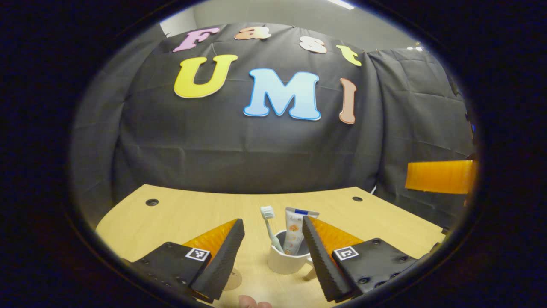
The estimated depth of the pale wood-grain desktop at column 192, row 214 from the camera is 36.2 cm.
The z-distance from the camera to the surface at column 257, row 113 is 64.3 cm.
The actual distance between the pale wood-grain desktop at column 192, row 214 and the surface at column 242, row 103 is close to 59.5 cm.
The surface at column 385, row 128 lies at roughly 82.8 cm from the camera.
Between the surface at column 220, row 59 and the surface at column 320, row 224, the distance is 92.5 cm.
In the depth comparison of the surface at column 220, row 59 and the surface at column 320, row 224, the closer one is the surface at column 320, row 224.
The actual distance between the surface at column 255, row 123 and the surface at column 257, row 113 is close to 6.1 cm.
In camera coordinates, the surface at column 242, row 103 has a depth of 62.1 cm.
